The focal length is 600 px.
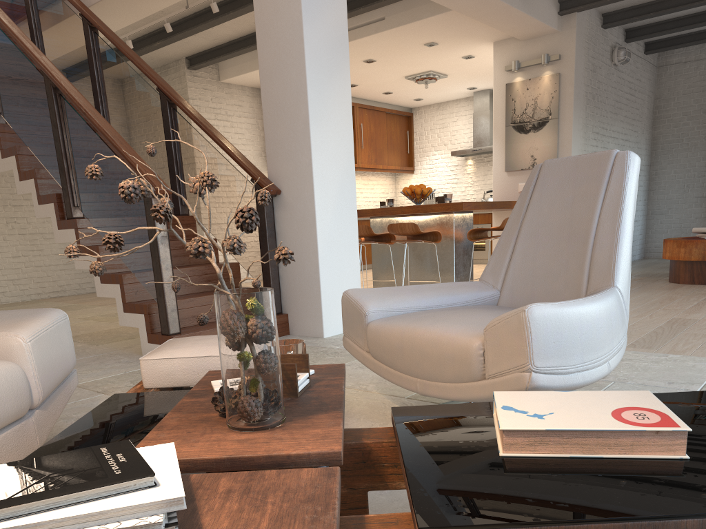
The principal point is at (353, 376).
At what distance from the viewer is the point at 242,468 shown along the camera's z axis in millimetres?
1084

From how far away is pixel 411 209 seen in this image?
557cm

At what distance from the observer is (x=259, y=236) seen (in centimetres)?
436

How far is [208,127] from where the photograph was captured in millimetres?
4475

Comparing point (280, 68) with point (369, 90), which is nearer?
point (280, 68)

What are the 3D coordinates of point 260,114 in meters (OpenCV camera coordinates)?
(-1.38, -3.93, 9.01)

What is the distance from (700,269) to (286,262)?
621cm

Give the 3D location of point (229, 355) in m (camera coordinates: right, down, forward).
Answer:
(-0.24, -0.04, 1.16)

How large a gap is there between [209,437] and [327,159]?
3.35 metres

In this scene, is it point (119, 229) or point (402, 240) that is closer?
point (119, 229)

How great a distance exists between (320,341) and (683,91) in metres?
8.03

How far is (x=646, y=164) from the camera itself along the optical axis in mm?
9194

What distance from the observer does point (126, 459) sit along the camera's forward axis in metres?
0.88

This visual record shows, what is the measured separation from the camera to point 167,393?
1800 millimetres

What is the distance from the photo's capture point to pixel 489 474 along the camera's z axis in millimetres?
1042

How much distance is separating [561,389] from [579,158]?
113 cm

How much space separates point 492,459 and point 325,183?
3.39 metres

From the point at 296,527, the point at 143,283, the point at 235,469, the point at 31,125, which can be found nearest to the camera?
the point at 296,527

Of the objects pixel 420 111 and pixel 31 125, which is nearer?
pixel 31 125

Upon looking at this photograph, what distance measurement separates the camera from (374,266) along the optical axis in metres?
6.49

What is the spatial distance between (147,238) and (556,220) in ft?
8.29

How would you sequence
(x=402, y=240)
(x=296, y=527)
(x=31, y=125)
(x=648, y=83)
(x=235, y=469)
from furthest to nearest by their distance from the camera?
(x=648, y=83) → (x=402, y=240) → (x=31, y=125) → (x=235, y=469) → (x=296, y=527)

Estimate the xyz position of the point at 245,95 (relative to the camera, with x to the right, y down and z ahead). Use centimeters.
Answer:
(-157, -410, 875)
